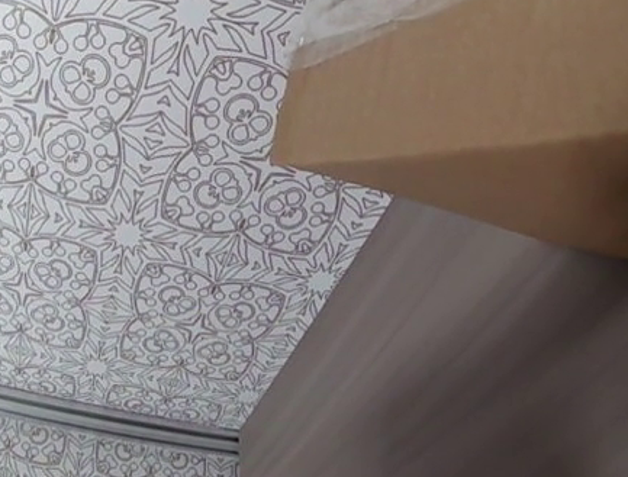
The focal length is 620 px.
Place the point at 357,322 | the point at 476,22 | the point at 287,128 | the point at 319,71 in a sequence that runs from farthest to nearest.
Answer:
the point at 357,322 > the point at 287,128 > the point at 319,71 > the point at 476,22

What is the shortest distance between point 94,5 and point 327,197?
0.270 m

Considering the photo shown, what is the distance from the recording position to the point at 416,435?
0.405 m

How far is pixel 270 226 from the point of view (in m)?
0.588

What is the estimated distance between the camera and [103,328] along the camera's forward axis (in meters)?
0.679

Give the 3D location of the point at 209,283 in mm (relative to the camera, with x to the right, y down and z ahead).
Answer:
(-110, 47, 636)

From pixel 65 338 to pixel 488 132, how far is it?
675 mm

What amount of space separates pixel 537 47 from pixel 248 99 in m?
0.399

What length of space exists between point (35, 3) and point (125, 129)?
0.139 meters

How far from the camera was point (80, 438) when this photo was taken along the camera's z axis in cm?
77.5

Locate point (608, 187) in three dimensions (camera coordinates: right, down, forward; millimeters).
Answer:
(69, -13, 129)

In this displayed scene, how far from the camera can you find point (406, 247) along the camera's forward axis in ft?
1.611

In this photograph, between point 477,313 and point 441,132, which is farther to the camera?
point 477,313

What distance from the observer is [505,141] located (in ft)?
0.384

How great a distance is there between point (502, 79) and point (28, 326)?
2.243 ft

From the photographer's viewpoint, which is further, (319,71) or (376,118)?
(319,71)

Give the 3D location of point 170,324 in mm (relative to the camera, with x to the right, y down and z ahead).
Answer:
(-164, 97, 680)

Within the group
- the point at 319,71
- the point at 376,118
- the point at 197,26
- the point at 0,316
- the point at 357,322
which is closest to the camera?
the point at 376,118

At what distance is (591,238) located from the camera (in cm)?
23.3

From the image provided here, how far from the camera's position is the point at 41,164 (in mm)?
516

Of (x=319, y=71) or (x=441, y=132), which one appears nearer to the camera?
(x=441, y=132)

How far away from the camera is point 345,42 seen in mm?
214

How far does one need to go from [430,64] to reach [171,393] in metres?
0.714
